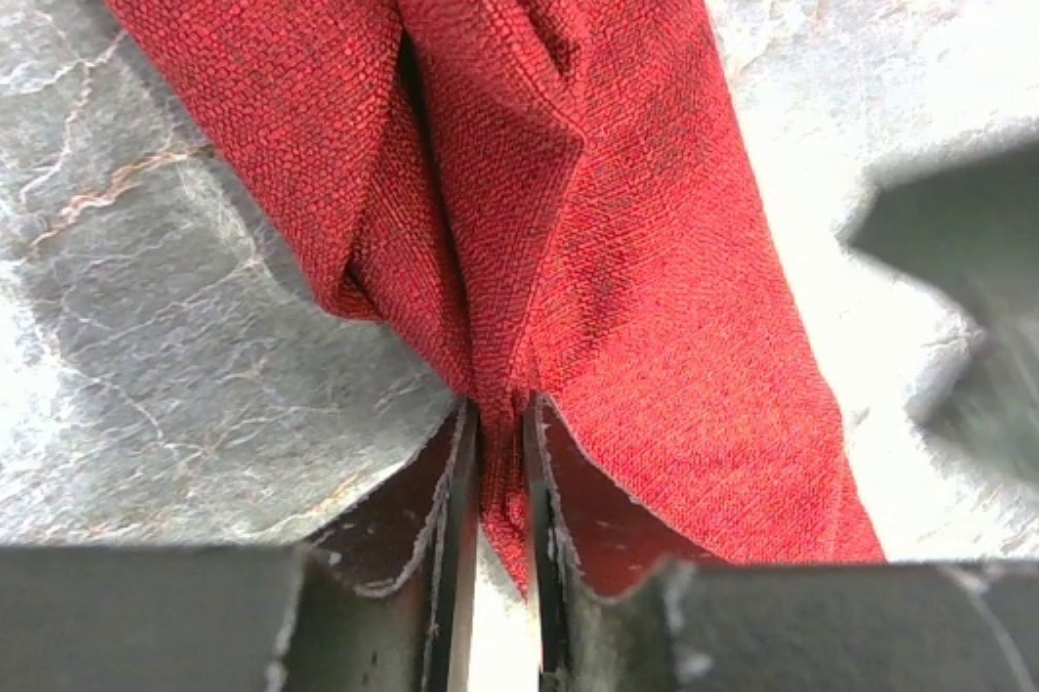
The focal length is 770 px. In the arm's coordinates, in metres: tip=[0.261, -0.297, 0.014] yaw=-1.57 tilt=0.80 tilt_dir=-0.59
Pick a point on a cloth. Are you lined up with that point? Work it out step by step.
Cloth: pixel (444, 51)
Spot straight below the gripper: (500, 415)
Offset right in the image ≈ -0.018 m
Offset up in the image ≈ 0.065 m
Image right, in the arm's axes = (cos(yaw), sin(yaw)) = (cos(-1.57), sin(-1.57)) = (0.001, -1.000)
Image up, in the arm's axes = (-sin(yaw), cos(yaw)) = (1.000, 0.001)
Move = offset right · image right + offset up · image up = -0.018 · (0.001, -1.000) + 0.065 · (1.000, 0.001) = (0.065, 0.018) m
New position = tip + move = (0.261, -0.297) + (0.065, 0.018) = (0.326, -0.279) m
Length of the move = √(0.065² + 0.018²) = 0.067 m
Lined up (within 0.02 m)? 0.067 ≥ 0.02, so no
